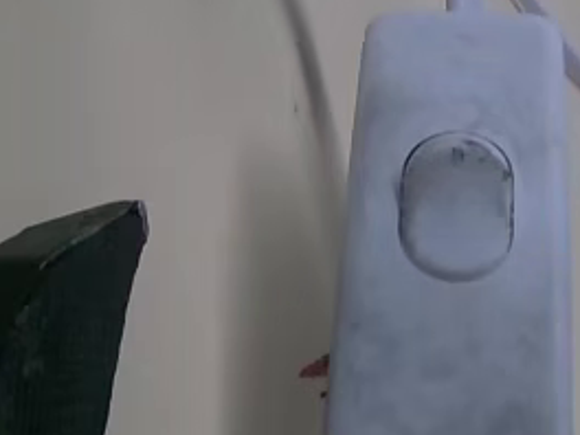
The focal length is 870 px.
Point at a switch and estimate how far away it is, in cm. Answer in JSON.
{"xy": [453, 258], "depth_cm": 9.6}
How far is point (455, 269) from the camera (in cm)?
9.6
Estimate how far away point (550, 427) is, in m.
0.089
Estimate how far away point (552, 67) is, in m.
0.110
